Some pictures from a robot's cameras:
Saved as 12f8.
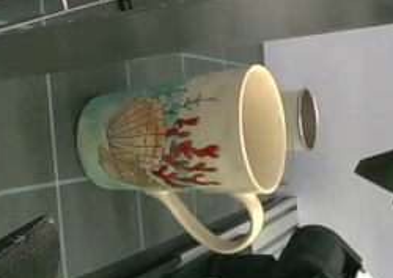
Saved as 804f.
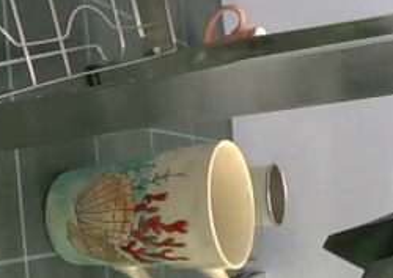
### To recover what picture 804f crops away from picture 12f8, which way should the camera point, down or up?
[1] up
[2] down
2

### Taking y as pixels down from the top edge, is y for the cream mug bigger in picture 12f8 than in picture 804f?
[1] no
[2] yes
1

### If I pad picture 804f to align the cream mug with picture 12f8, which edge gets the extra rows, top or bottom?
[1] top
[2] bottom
2

